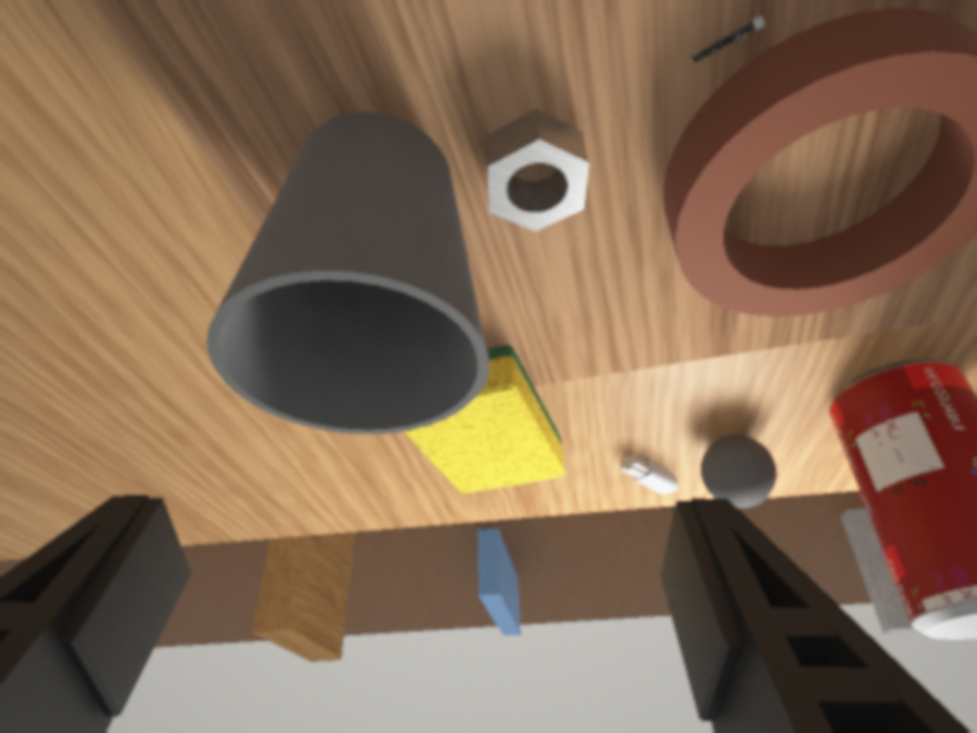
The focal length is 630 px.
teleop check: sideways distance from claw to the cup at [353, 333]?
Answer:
Left: 3.9 cm
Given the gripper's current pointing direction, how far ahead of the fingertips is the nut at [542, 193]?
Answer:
15.7 cm
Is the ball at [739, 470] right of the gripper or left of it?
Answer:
Right
